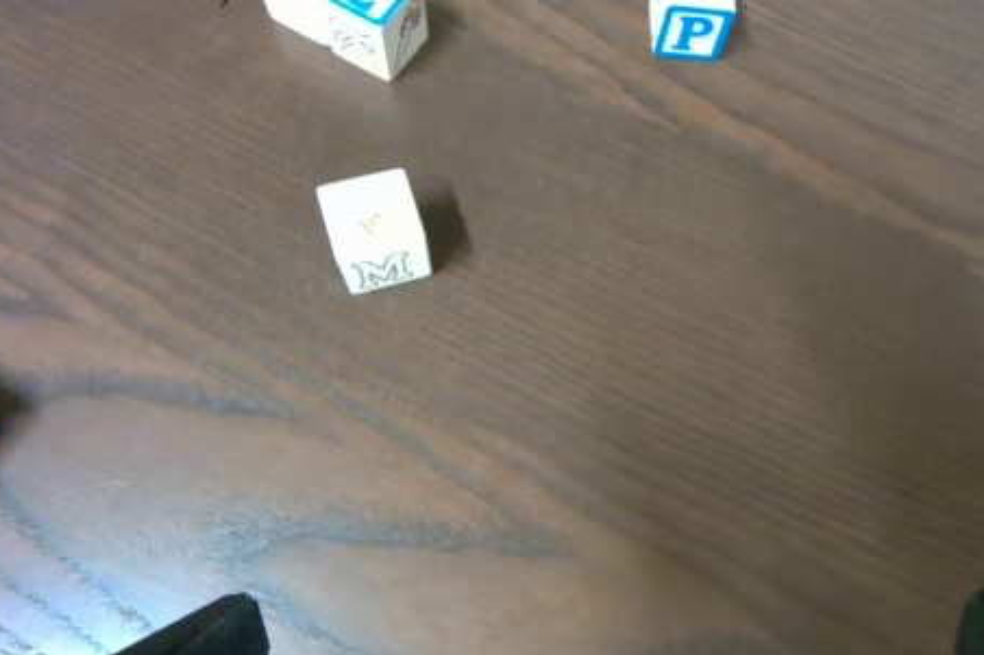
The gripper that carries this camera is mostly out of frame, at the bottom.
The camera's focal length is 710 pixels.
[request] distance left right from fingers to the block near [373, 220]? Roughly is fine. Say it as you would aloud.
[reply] Eight centimetres left.
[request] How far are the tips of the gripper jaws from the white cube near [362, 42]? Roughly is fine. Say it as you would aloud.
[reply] Twenty-six centimetres.
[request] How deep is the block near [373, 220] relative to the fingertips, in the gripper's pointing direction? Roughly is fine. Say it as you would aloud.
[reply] Seventeen centimetres.
